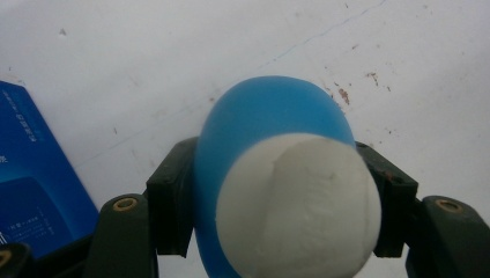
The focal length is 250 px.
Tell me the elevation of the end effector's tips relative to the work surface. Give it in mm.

123 mm.

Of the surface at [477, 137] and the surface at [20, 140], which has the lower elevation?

The surface at [477, 137].

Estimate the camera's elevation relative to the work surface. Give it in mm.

236 mm.

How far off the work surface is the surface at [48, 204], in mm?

49 mm.

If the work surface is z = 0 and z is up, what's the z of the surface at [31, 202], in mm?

61 mm.

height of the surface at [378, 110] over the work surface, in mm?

0 mm.

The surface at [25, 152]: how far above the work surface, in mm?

41 mm.

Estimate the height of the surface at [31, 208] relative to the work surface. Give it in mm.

63 mm.

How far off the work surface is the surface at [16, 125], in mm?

36 mm.

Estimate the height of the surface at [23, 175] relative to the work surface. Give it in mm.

54 mm.

